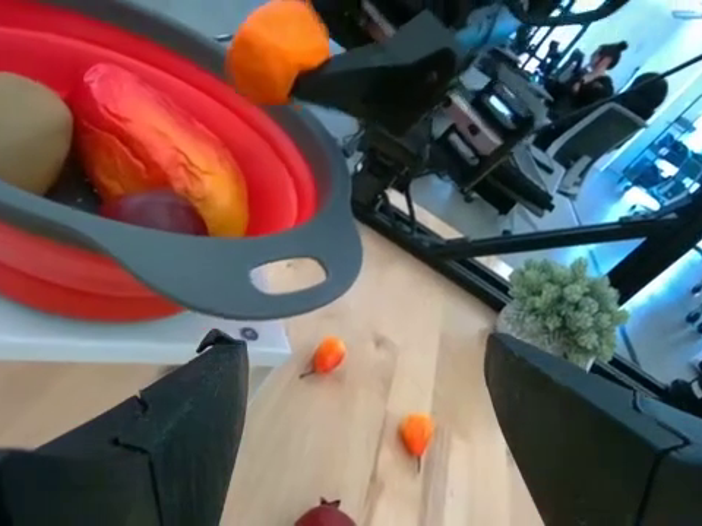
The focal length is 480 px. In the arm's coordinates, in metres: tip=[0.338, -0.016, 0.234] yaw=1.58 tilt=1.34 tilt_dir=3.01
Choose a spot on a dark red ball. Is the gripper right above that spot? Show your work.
Dark red ball: at (149, 214)
Going straight down, the gripper lands: below the picture
Offset right in the picture ≈ -0.062 m
Offset up in the picture ≈ 0.084 m
Picture right, in the arm's axes = (cos(yaw), sin(yaw)) = (cos(1.58), sin(1.58)) = (-0.009, 1.000)
Picture up, in the arm's axes = (-sin(yaw), cos(yaw)) = (-1.000, -0.009)
Move = offset right × picture right + offset up × picture up = -0.062 × (-0.009, 1.000) + 0.084 × (-1.000, -0.009) = (-0.083, -0.063) m
Goal = tip + move = (0.338, -0.016) + (-0.083, -0.063) = (0.255, -0.079) m
Length of the move = √((-0.083)² + (-0.063)²) = 0.104 m
Lined up (within 0.02 m)? 0.104 ≥ 0.02, so no
